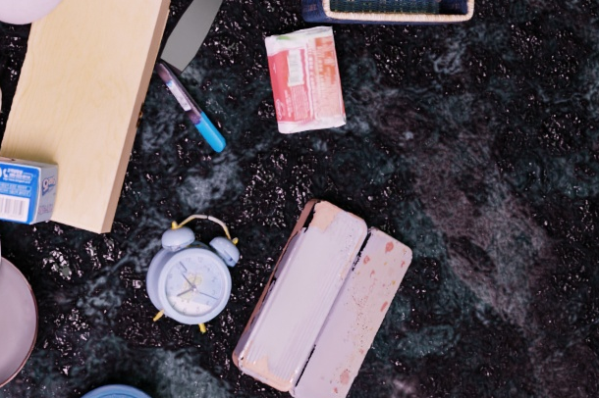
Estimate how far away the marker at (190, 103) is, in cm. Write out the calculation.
Opposite edges: (156, 63), (223, 150)
Physical span across the view: about 12.2 cm
Span in the image = sqrt((223 - 156)^2 + (150 - 63)^2) = 110 px
Focal length: about 900 px
Distance from the camera = focal length * physical span / span in the image = 900 * 12.2 / 110 = 99.8 cm
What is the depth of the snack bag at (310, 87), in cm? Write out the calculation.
Opposite edges: (297, 30), (313, 130)
Physical span across the view: about 11.5 cm
Span in the image = sqrt((313 - 297)^2 + (130 - 30)^2) = 101 px
Distance from the camera = focal length * physical span / span in the image = 900 * 11.5 / 101 = 102.5 cm
